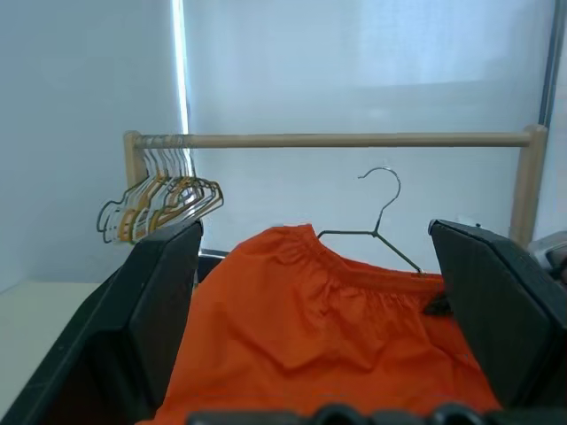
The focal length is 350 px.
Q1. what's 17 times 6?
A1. 17 times 6 is 102.

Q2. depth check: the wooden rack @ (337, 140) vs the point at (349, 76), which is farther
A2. Of the wooden rack @ (337, 140) and the point at (349, 76), the camera is farther from the point at (349, 76).

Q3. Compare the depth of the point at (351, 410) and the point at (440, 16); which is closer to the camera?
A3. Between the point at (440, 16) and the point at (351, 410), the nearer to the camera turns out to be the point at (351, 410).

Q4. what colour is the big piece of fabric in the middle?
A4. it's a bright orange-red.

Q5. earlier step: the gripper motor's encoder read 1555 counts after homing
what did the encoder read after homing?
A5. it read 1555 counts.

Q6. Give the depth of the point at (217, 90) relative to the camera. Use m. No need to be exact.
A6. In this image, the depth of the point at (217, 90) is roughly 1.13 metres.

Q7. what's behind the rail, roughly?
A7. there's a pale, plain backdrop that looks like a window blind or screen with light coming in at its edge.

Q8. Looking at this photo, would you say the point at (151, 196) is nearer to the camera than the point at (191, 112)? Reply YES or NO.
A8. YES.

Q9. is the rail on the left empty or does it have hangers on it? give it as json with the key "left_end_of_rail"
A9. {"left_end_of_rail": "has hangers on it"}

